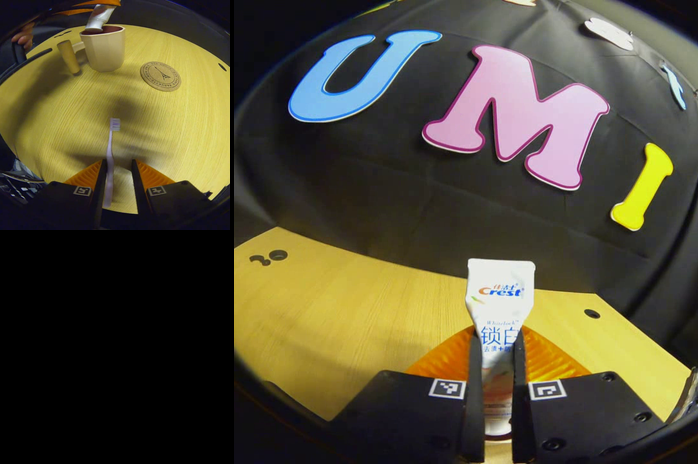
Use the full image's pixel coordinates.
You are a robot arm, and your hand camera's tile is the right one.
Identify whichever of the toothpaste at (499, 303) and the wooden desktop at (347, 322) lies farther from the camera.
The wooden desktop.
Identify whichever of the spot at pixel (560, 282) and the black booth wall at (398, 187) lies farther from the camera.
The spot at pixel (560, 282).
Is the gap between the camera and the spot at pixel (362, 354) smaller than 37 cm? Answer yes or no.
Yes.
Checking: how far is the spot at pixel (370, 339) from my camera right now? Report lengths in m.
0.236 m.
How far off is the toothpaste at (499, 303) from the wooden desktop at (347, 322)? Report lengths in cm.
26.2 cm.
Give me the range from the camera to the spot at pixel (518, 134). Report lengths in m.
0.353 m.
